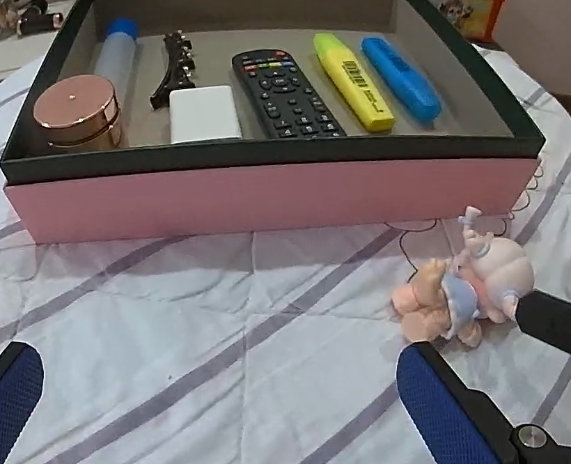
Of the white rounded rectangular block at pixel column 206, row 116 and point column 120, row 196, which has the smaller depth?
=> Point column 120, row 196 is closer to the camera.
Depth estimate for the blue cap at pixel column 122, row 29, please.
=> Around 29.0 cm.
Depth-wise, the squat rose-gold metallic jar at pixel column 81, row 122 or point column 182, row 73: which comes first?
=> The squat rose-gold metallic jar at pixel column 81, row 122, I think.
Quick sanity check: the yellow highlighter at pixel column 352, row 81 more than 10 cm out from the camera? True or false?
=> True.
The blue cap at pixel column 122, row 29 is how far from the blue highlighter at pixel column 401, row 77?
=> 21.4 cm or so.
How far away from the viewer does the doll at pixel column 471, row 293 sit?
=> I'd say 18.4 cm.
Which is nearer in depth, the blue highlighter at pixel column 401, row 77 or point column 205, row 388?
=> Closer: point column 205, row 388
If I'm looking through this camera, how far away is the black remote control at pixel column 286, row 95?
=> Roughly 26.3 cm from the viewpoint.
